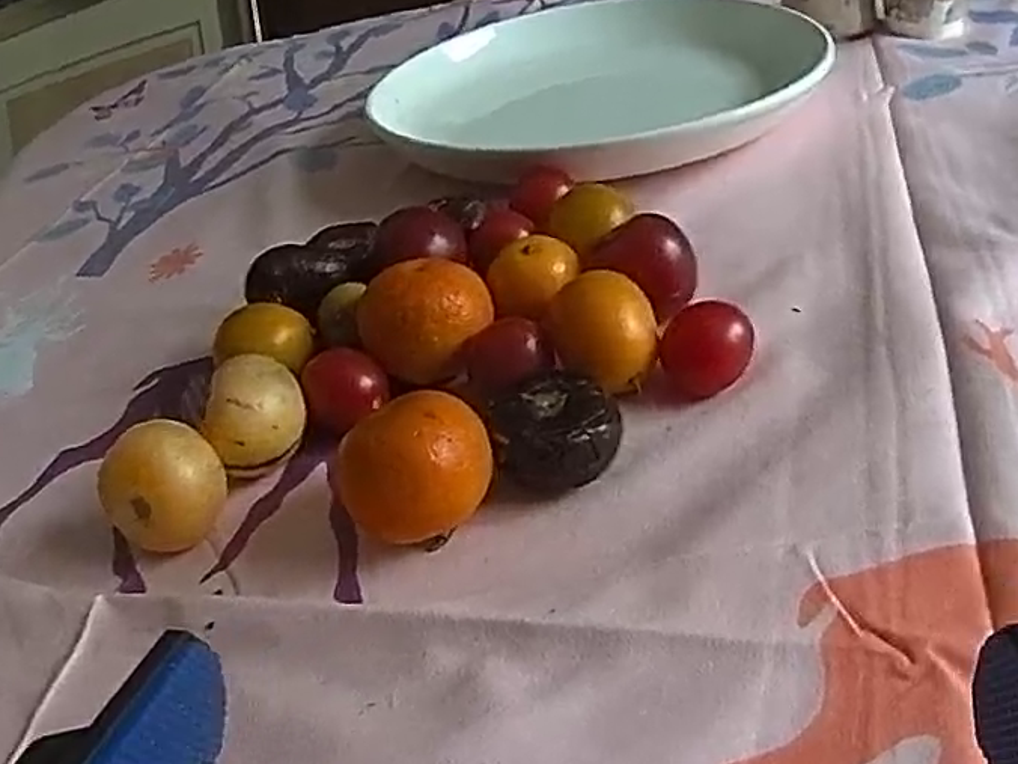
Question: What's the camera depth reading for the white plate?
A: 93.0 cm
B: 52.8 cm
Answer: B

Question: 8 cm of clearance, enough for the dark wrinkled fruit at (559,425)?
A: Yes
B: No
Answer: A

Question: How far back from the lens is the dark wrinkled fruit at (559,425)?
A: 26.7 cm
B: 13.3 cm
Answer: A

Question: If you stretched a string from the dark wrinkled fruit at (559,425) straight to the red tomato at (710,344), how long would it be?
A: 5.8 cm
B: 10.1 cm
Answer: A

